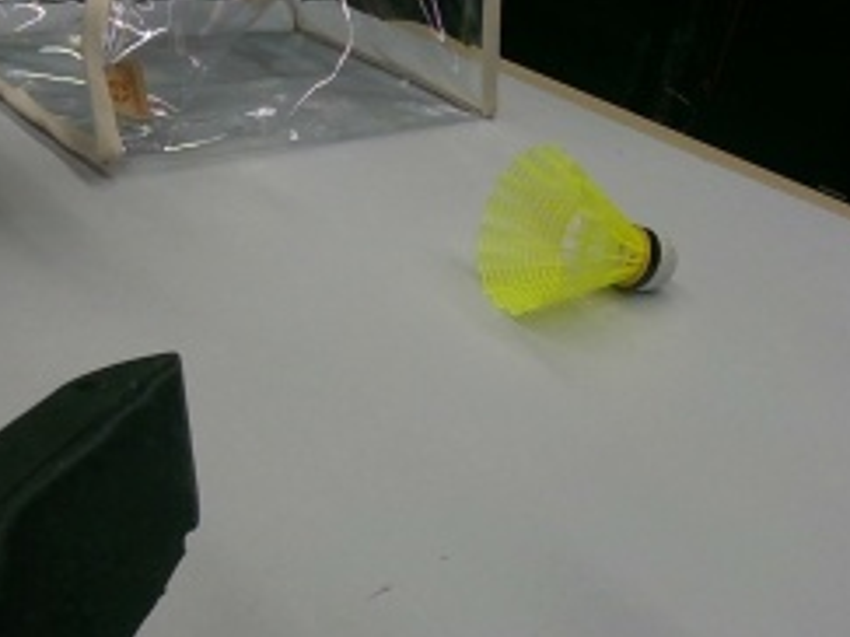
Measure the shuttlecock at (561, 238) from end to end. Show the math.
Real span: about 6.0 cm
Endpoints: (496, 307), (604, 193)
Span in the image = sqrt((604 - 496)^2 + (307 - 193)^2) = 157 px
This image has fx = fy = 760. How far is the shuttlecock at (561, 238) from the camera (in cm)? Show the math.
Depth = focal length * real span / span in the image = 760 * 6.0 / 157 = 29.0 cm
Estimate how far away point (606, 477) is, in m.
0.231
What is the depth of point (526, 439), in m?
0.240
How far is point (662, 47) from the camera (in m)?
1.989
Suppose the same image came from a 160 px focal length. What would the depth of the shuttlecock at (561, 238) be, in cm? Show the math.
Depth = focal length * real span / span in the image = 160 * 6.0 / 157 = 6.1 cm
